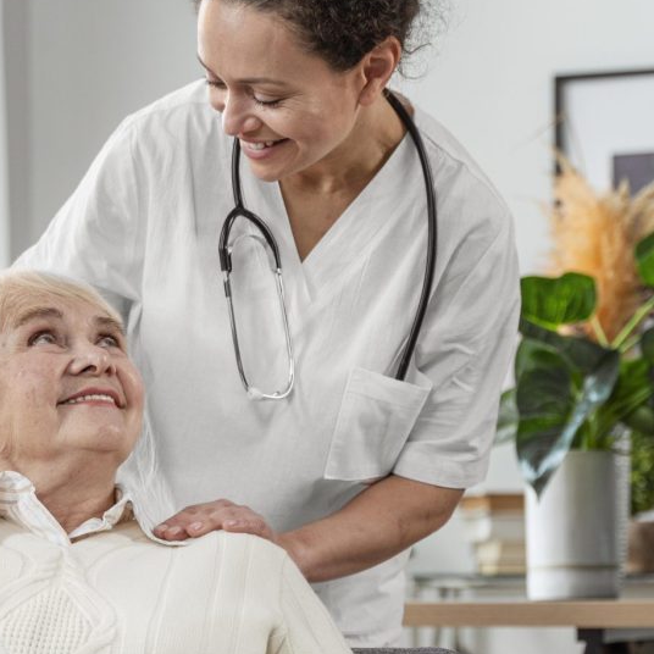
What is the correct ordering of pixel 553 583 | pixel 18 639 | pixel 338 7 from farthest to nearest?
pixel 553 583, pixel 338 7, pixel 18 639

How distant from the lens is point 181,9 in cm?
345

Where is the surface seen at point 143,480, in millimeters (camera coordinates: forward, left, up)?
(1934, 227, -189)

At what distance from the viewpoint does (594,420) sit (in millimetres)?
2704

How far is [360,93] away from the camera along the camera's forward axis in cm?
177

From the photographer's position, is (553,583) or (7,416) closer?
(7,416)

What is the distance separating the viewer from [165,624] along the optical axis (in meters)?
1.42

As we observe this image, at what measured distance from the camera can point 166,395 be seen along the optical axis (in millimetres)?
1876

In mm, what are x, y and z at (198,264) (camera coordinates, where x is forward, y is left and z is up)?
(1913, 156, 76)

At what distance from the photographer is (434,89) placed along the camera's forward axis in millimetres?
3358

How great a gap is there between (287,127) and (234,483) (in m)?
0.45

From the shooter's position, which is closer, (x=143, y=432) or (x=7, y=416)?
(x=7, y=416)

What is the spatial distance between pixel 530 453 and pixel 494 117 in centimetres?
96

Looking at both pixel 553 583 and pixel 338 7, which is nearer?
pixel 338 7

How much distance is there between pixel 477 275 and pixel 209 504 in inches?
18.3

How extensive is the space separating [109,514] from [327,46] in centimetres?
53

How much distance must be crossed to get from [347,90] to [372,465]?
445 millimetres

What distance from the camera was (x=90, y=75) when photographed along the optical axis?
3.46 metres

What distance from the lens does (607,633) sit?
258 centimetres

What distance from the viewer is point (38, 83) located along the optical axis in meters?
3.48

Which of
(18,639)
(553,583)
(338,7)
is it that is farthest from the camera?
(553,583)

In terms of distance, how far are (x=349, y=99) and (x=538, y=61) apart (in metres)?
1.69

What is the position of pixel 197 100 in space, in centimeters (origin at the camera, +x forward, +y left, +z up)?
(195, 16, 28)
